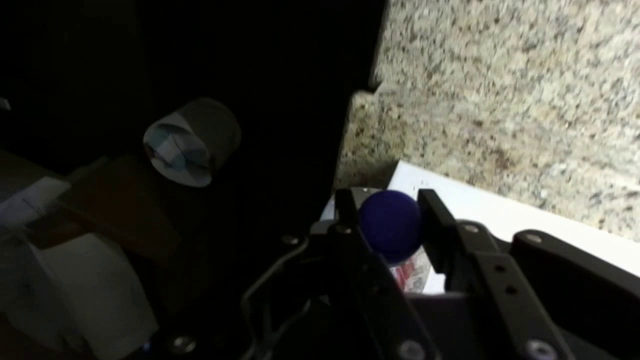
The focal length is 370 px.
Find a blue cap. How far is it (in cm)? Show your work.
Pixel: (390, 210)
Edges: (377, 192), (409, 257)
Span in the image = √((409 - 377)² + (257 - 192)²) = 72 px
Actual span ≈ 2.9 cm
Depth = focal length × actual span / span in the image = 370 × 2.9 / 72 = 14.9 cm
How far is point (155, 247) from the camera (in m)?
1.712
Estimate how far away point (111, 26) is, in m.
1.910
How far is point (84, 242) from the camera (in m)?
1.957
